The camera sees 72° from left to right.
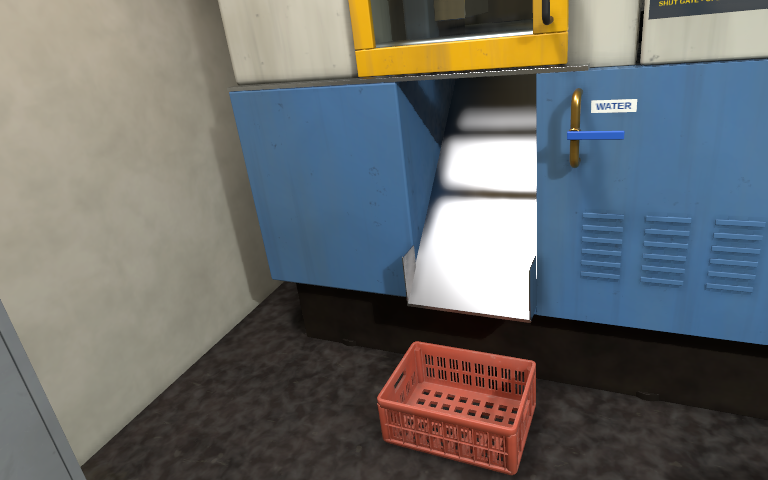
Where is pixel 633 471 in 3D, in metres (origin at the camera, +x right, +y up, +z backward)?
(0.660, -0.613, -1.405)

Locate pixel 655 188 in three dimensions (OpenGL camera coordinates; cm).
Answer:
(66.7, 12.6, -130.3)

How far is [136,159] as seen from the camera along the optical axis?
1.787 metres

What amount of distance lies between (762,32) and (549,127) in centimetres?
46.4

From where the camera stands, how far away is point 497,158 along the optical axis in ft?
5.704

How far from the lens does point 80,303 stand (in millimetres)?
1626

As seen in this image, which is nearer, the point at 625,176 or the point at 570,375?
the point at 625,176

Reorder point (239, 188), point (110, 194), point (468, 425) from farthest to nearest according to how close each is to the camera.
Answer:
1. point (239, 188)
2. point (110, 194)
3. point (468, 425)

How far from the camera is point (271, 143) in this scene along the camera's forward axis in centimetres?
173.8

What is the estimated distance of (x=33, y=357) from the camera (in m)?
1.500

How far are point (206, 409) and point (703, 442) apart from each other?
5.050ft

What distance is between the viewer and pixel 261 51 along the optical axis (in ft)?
5.410

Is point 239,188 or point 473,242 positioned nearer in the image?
point 473,242

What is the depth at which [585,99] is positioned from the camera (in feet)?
4.218

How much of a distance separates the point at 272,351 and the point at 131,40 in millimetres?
1218

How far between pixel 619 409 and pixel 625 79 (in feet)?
3.203

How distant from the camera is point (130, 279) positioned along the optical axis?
1.791 meters

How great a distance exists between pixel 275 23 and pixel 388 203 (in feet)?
2.084

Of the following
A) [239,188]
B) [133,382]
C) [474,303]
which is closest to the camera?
[474,303]

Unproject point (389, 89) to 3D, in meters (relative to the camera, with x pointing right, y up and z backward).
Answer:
(0.015, 0.421, -1.486)

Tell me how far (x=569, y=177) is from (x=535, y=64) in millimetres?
300

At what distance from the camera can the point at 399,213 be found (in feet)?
5.392

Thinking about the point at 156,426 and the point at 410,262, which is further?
the point at 156,426
